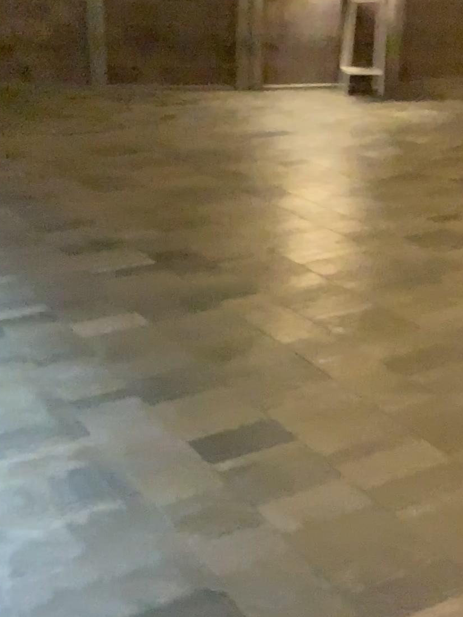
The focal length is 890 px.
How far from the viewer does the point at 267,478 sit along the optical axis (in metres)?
3.30

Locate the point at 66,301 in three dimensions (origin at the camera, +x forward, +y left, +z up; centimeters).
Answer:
(492, 91, 3)

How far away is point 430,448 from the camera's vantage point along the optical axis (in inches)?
138

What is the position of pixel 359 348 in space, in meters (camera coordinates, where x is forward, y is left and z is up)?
(4.40, -0.63, -0.20)

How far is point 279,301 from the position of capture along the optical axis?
496 centimetres

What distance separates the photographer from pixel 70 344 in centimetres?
441

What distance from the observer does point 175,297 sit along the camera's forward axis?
4.99m

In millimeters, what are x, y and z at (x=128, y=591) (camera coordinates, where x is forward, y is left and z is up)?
(2694, 316, -870)

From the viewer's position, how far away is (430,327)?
4654mm

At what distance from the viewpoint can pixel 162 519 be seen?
3052 millimetres

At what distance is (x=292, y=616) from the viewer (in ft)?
8.49

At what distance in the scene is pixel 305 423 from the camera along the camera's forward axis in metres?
3.68
